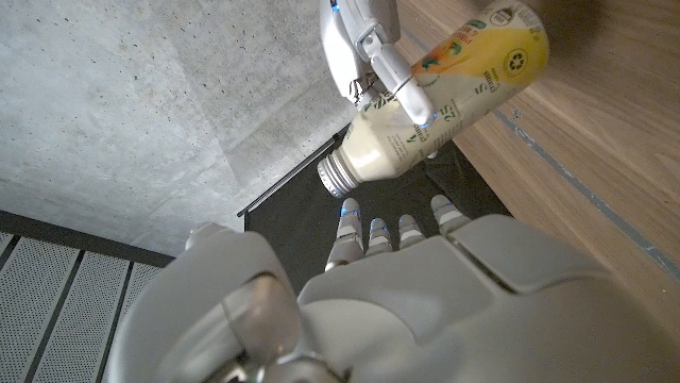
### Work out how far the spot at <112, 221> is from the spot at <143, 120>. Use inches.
~23.3 inches

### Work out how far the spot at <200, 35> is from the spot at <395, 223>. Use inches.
~30.0 inches

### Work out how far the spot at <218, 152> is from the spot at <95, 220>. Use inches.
~26.5 inches

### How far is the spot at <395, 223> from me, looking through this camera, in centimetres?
~67.5 centimetres

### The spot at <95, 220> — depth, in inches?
~42.6 inches

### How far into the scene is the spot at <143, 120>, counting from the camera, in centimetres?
~82.5 centimetres

